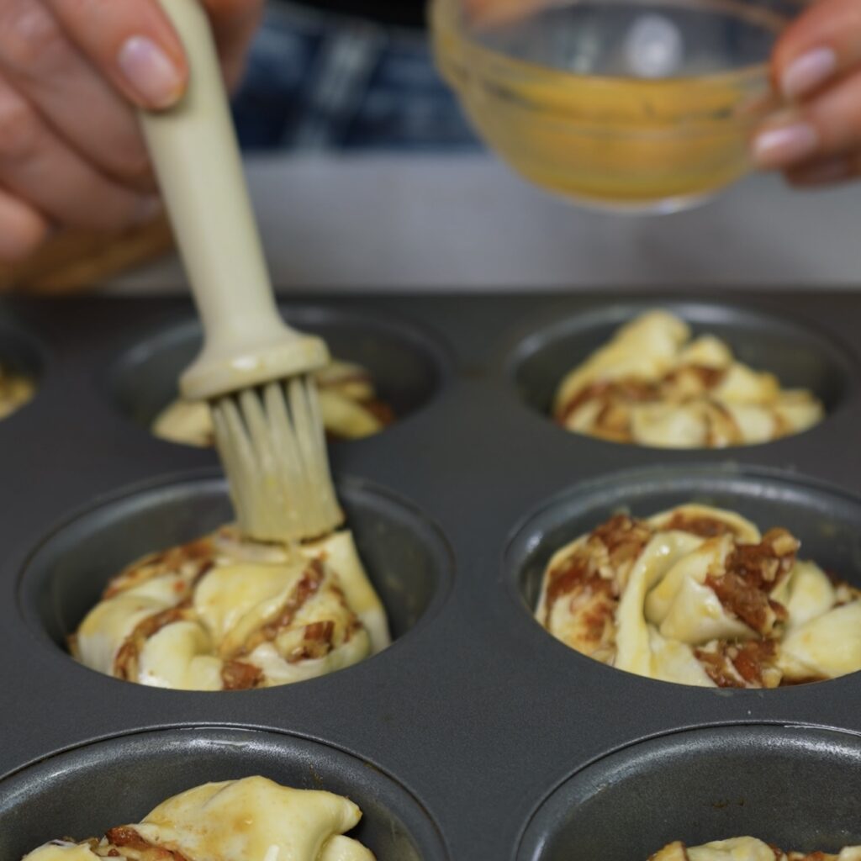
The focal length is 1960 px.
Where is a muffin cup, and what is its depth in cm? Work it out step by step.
Location: (198, 514)
Opposite edges: (29, 559), (446, 545)
Span in the image = √((446 - 29)² + (559 - 545)²) = 417 px
True span ≈ 7.4 cm
Depth = focal length · true span / span in the image = 1960 · 7.4 / 417 = 34.8 cm
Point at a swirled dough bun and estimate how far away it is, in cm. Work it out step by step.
Location: (235, 615)
Opposite edges: (70, 638), (377, 599)
Span in the image = √((377 - 70)² + (638 - 599)²) = 309 px
True span ≈ 5.2 cm
Depth = focal length · true span / span in the image = 1960 · 5.2 / 309 = 33.0 cm
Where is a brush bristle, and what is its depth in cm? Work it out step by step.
Location: (277, 460)
Opposite edges: (259, 388), (297, 539)
Span in the image = √((297 - 259)² + (539 - 388)²) = 156 px
True span ≈ 2.6 cm
Depth = focal length · true span / span in the image = 1960 · 2.6 / 156 = 32.7 cm
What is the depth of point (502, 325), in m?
0.399
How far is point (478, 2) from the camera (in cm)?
39.3
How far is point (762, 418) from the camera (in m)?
0.371
